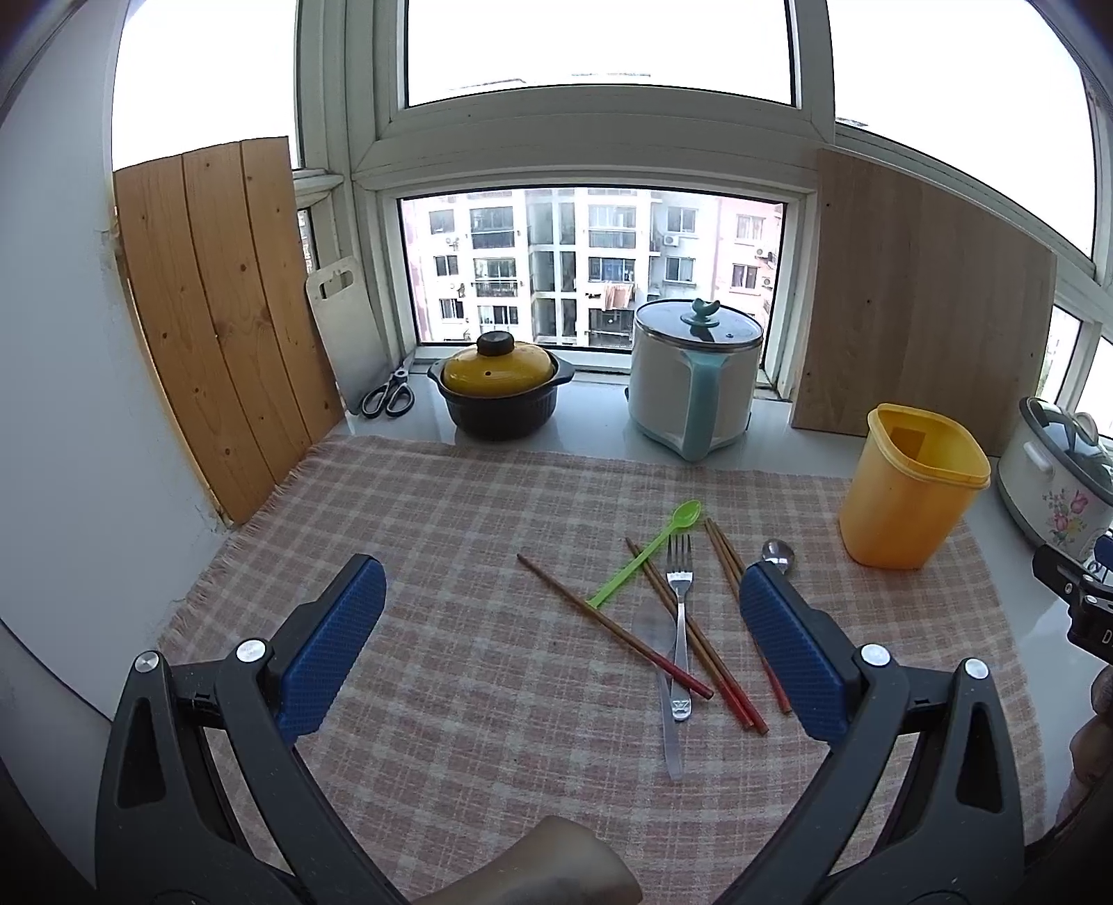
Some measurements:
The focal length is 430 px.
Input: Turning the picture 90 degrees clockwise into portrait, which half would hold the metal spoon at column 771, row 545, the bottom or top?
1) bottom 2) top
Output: 1) bottom
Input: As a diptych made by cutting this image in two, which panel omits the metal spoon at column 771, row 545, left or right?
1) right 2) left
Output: 2) left
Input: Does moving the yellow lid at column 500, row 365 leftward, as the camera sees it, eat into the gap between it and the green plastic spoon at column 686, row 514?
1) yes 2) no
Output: 2) no
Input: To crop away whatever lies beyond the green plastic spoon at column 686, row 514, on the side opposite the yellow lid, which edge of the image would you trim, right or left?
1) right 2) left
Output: 1) right
